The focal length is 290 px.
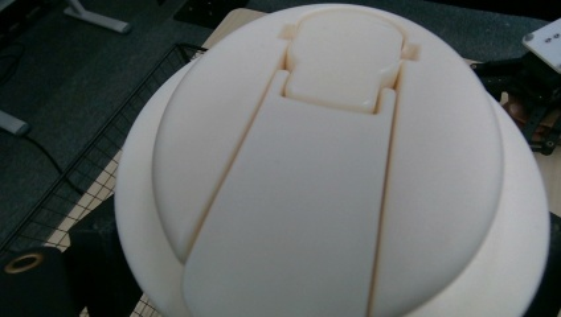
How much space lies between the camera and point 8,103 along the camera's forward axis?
1424 millimetres

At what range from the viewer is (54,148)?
49.83 inches

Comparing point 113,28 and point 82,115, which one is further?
point 113,28

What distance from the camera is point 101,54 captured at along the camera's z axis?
151.7 cm

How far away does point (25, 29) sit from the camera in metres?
1.696

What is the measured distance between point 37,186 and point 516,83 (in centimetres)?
155.7

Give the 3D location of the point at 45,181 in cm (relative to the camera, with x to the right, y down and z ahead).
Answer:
(-98.7, 9.6, 119.6)

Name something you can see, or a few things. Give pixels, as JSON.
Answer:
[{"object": "lid", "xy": [331, 172]}]

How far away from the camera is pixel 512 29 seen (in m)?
1.290

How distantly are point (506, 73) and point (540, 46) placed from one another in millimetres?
51

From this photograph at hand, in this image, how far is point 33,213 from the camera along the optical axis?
9.18 inches

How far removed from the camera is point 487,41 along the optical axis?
4.205 feet

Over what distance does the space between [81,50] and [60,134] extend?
54.4 centimetres

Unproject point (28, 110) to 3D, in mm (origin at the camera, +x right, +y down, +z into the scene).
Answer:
(-1228, -236, 1387)

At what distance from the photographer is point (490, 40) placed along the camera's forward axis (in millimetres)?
1285

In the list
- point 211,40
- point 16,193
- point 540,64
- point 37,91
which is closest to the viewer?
point 540,64

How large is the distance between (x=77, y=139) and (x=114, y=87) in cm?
30.4

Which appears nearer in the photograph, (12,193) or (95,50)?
(12,193)
